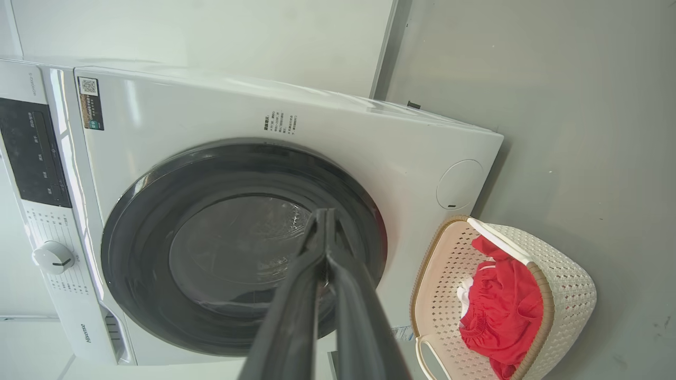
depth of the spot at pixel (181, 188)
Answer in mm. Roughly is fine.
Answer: Around 380 millimetres
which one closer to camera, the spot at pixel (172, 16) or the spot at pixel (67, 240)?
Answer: The spot at pixel (67, 240)
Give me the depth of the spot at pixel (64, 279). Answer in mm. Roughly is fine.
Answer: Around 415 millimetres
